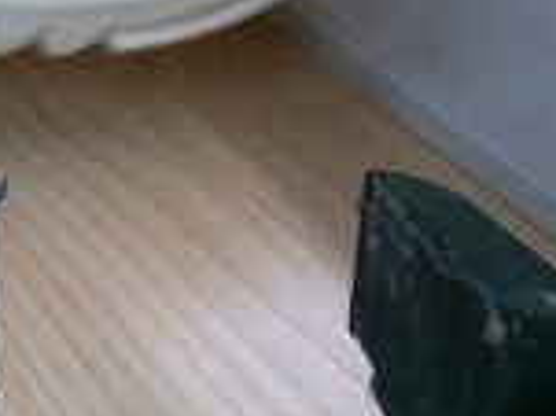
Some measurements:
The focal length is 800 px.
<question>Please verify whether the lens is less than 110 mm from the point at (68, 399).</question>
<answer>no</answer>
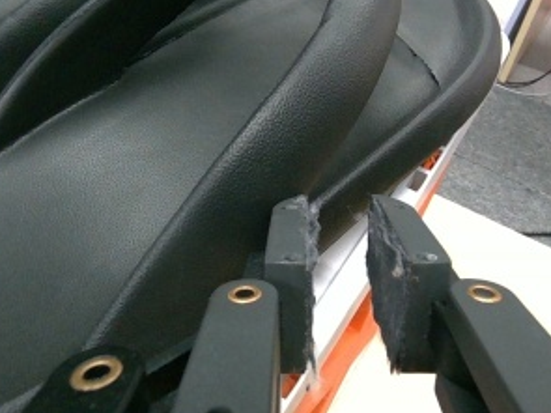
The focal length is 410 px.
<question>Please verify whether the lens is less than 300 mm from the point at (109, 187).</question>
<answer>yes</answer>
